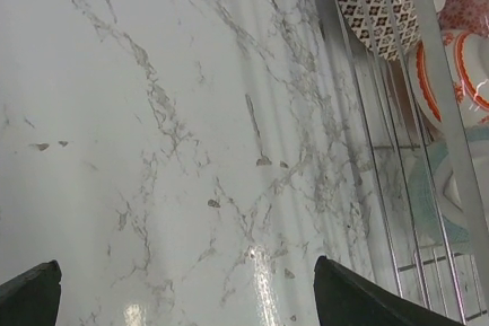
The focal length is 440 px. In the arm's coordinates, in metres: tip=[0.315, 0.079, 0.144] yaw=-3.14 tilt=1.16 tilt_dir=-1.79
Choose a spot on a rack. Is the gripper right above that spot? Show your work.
Rack: pixel (430, 265)
Where the gripper would land: (85, 291)
Gap right in the image ≈ 0.349 m
Gap up in the image ≈ 0.033 m
Image right, in the arm's axes = (cos(yaw), sin(yaw)) = (cos(-3.14), sin(-3.14)) = (-1.000, -0.002)
Image up, in the arm's axes = (-sin(yaw), cos(yaw)) = (0.002, -1.000)
Move = gap right * image right + gap up * image up = 0.349 * (-1.000, -0.002) + 0.033 * (0.002, -1.000) = (-0.349, -0.034) m
Goal = tip + move = (0.315, 0.079) + (-0.349, -0.034) = (-0.034, 0.045) m
Length of the move = sqrt((-0.349)^2 + (-0.034)^2) = 0.351 m
Lined up (within 0.02 m)? 0.351 >= 0.02, so no
